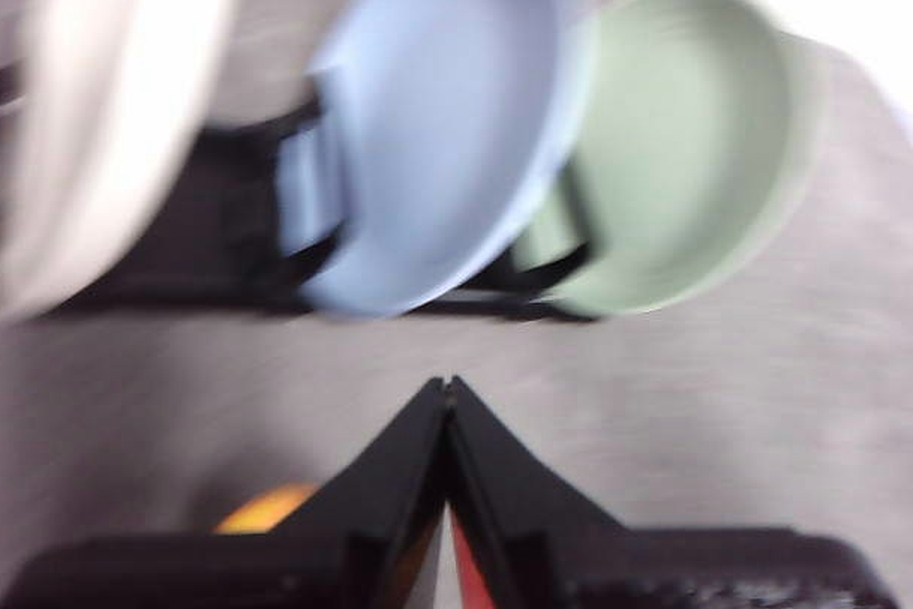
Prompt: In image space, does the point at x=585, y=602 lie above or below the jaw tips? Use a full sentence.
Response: In the picture, the point at x=585, y=602 is below the jaw tips.

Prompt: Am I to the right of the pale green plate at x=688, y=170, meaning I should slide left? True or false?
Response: False.

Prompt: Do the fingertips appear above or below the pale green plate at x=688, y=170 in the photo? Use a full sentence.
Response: The fingertips appear below the pale green plate at x=688, y=170 in the photo.

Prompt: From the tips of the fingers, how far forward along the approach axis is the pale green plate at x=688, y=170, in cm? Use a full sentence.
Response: Only counting the approach direction, the pale green plate at x=688, y=170 is forward of the fingertip plane by 28.4 centimeters.

